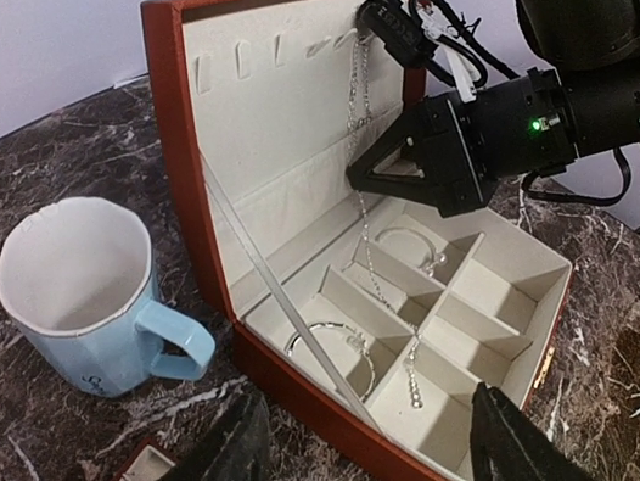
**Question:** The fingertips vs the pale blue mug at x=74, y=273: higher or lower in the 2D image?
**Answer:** lower

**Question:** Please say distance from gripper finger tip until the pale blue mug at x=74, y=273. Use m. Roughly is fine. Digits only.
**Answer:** 0.21

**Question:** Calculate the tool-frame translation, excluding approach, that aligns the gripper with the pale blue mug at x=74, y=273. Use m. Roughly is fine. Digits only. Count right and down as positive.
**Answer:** (-0.17, 0.04)

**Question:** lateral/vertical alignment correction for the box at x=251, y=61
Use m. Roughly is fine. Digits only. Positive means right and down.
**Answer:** (-0.06, -0.07)

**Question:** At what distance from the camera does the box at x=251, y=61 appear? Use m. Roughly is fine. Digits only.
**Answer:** 0.20

